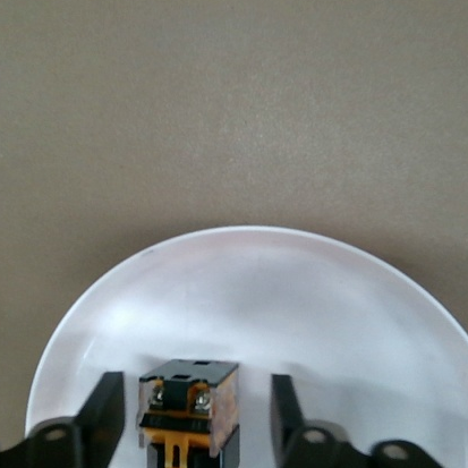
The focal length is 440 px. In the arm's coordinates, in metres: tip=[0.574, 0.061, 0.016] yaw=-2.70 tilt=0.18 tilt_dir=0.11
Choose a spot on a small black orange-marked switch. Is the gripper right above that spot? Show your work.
Small black orange-marked switch: pixel (189, 418)
Spot straight below the gripper: (199, 398)
Error right in the picture ~ 0.000 m
Error up in the picture ~ 0.001 m
Picture right, in the arm's axes = (cos(yaw), sin(yaw)) = (cos(-2.70), sin(-2.70)) = (-0.904, -0.427)
Picture up, in the arm's axes = (-sin(yaw), cos(yaw)) = (0.427, -0.904)
Move = error right * picture right + error up * picture up = 0.000 * (-0.904, -0.427) + 0.001 * (0.427, -0.904) = (0.000, -0.001) m
Goal = tip + move = (0.574, 0.061) + (0.000, -0.001) = (0.574, 0.060) m
Length of the move = sqrt(0.000**2 + (-0.001)**2) = 0.001 m
Lined up (within 0.02 m)? 0.001 < 0.02, so yes
